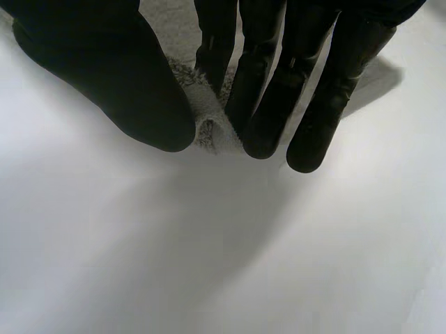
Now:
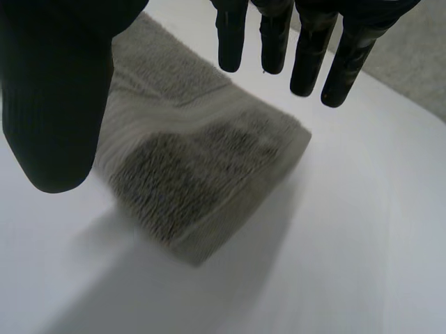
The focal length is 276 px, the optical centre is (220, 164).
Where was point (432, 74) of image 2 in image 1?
out of view
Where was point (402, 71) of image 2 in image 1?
out of view
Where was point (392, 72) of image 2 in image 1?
out of view
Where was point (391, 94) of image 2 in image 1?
out of view
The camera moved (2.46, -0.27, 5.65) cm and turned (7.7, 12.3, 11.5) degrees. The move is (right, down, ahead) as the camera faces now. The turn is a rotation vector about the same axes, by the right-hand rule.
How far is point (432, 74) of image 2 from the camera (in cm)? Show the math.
Same point in image 1: out of view, so can't triangulate
Depth by eye ≈ 53.5 cm
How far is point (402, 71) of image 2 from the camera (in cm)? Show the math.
Same point in image 1: out of view, so can't triangulate
Depth by eye ≈ 55.5 cm
